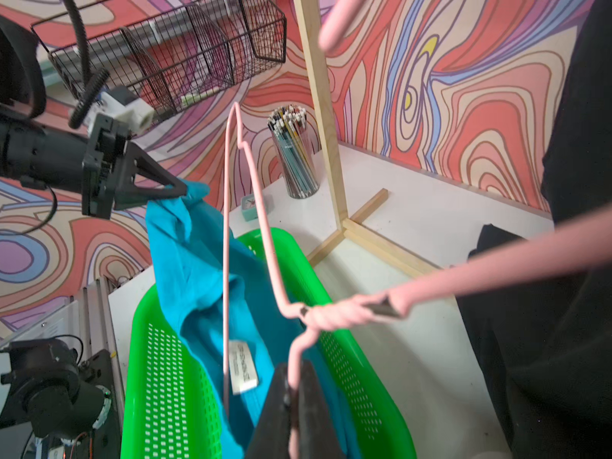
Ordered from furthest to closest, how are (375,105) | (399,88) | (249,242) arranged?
(375,105) > (399,88) > (249,242)

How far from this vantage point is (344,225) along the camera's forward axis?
50.2cm

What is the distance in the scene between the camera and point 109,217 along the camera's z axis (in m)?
0.297

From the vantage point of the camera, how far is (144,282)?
55.8cm

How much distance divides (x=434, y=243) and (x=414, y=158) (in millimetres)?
264

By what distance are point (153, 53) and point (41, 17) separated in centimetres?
15.2

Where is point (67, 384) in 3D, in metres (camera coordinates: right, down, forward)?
(-0.303, 0.183, 0.314)

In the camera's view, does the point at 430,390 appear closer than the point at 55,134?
No

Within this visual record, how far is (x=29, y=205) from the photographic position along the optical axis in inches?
18.27

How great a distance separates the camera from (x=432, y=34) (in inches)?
19.17

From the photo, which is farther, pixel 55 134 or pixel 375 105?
pixel 375 105

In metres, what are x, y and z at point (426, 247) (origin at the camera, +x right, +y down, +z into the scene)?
(0.218, 0.031, 0.473)

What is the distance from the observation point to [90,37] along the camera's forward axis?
420mm

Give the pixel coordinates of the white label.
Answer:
(243, 371)

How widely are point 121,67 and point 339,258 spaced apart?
1.677ft

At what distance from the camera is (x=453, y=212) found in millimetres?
516

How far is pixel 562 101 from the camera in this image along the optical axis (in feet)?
0.814

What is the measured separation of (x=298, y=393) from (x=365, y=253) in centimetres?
43.5
